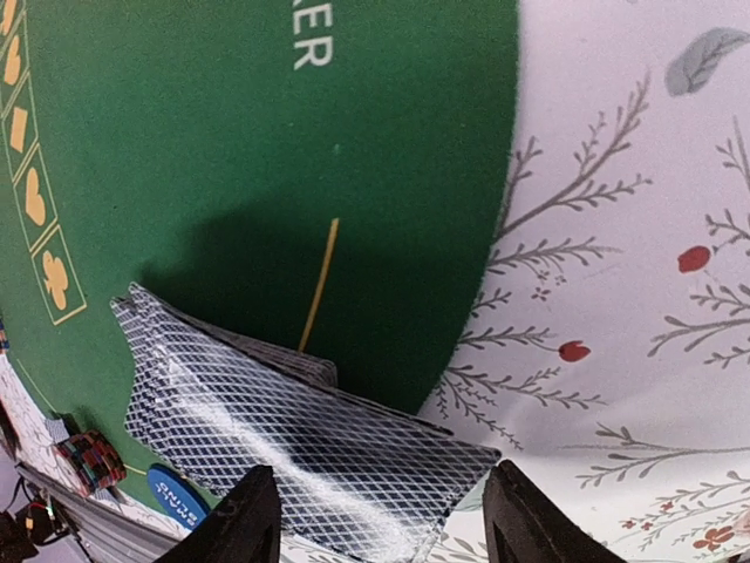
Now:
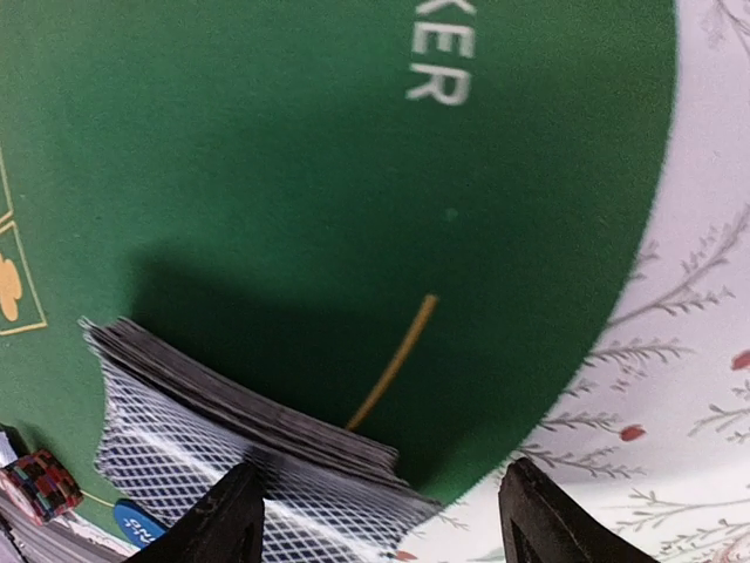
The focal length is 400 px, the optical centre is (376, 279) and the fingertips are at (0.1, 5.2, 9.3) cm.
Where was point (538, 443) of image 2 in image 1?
[471, 364]
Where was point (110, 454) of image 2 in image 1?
[138, 409]
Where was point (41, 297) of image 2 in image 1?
[81, 282]
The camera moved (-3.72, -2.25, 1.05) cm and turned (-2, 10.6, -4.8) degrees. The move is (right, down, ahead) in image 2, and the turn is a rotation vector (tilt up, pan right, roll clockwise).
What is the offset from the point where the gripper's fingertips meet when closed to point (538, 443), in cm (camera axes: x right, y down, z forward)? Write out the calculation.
In image 1: (471, 364)
Lens distortion: too large to triangulate
Depth ≈ 8.9 cm
Right of the camera ≈ 4.1 cm
Down from the camera ≈ 4.1 cm
From the fingertips = (right, down, depth) − fingertips = (4.1, 4.1, 8.9) − (0.1, 5.2, 9.3) = (4.0, -1.1, -0.4) cm
Is that point where the fingertips would close? maybe
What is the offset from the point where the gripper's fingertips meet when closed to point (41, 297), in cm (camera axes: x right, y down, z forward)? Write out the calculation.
In image 1: (81, 282)
Lens distortion: noticeable, but triangulation still works here
Without the rotation = (81, 282) rotated by (2, -10.6, 4.8) degrees = (-52, 235)
Parallax in x = -52 − 41 = -93 px
Pixels from centre = -52 − 376 = -428 px
Depth = (focal length × move right − pixels from centre × move ahead) ÷ parallax = (400 × (-3.72) − (-428) × 1.05) ÷ (-93) = (-1488 − (-449.4)) ÷ (-93) = -1038.6 ÷ (-93) = 11.2 cm
Right of the camera ≈ -12.4 cm
Down from the camera ≈ 0.7 cm
From the fingertips = (right, down, depth) − fingertips = (-12.4, 0.7, 11.2) − (0.1, 5.2, 9.3) = (-12.5, -4.5, 1.9) cm
Is that point where the fingertips would close? no
